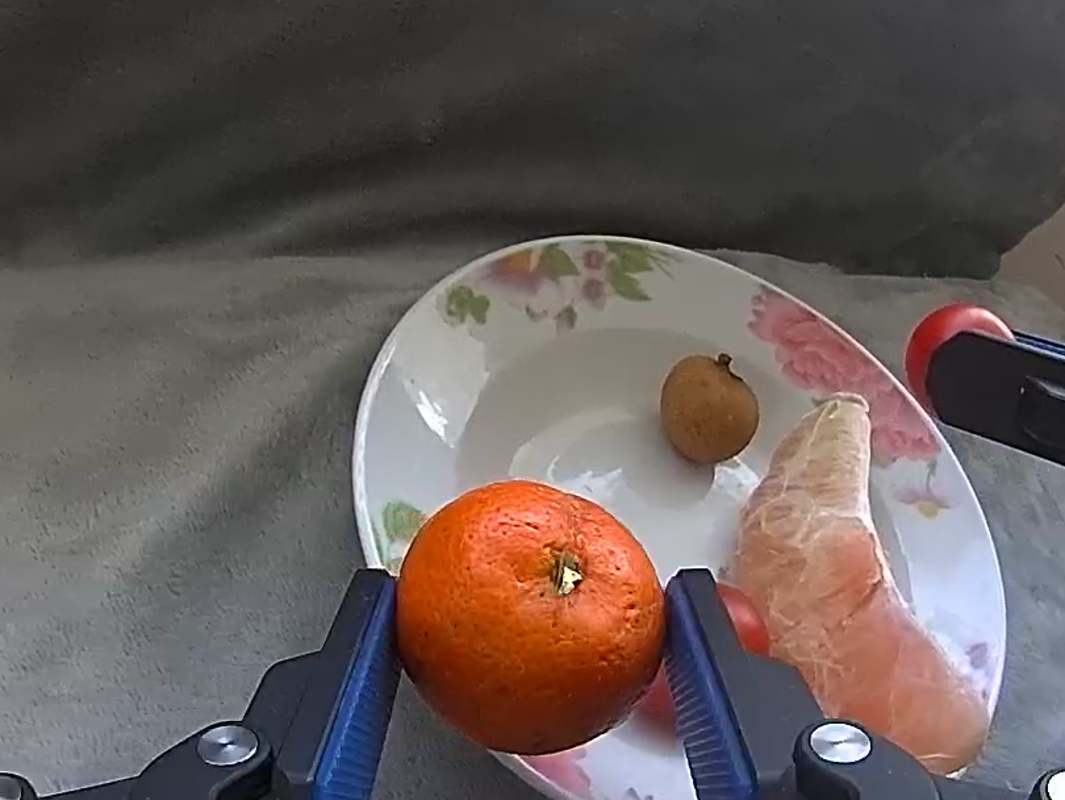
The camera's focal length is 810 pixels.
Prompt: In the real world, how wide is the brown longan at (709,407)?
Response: ~3 cm

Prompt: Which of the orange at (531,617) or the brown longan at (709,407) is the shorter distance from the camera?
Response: the orange

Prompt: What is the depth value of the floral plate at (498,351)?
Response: ~21 cm

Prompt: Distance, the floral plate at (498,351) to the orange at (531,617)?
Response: ~12 cm

